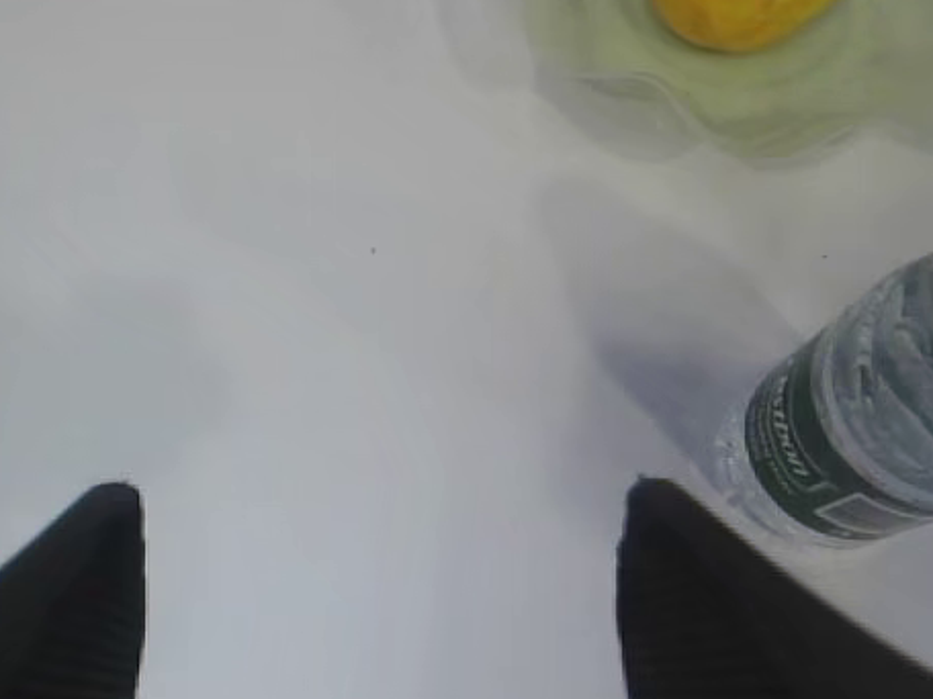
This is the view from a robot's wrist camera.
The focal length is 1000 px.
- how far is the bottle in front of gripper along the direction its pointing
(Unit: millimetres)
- 116 mm.
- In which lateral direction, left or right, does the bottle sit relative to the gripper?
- Right.
